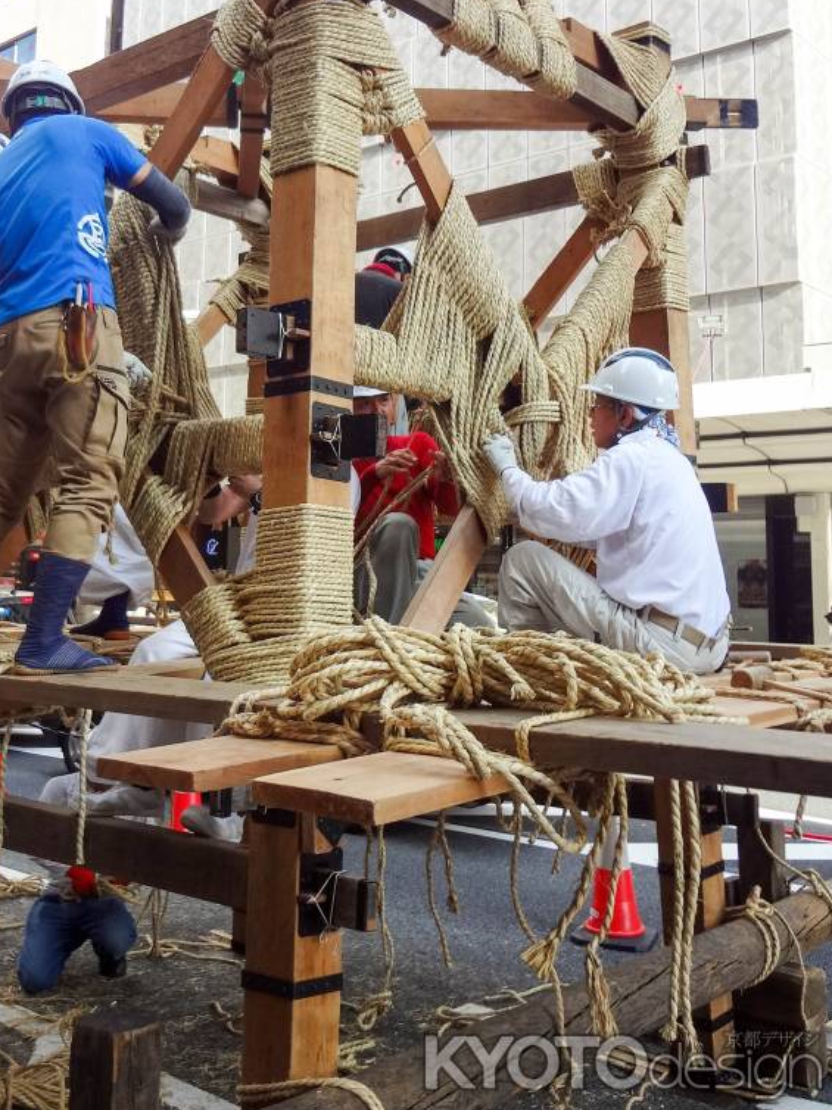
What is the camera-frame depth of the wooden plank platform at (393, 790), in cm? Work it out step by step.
Opposite edges: (252, 786), (503, 790)
Physical span across the view ≈ 39.4 cm
Span in the image = √((503 - 252)² + (790 - 786)²) = 251 px
Focal length ≈ 1240 px
Depth = focal length × physical span / span in the image = 1240 × 39.4 / 251 = 194.6 cm
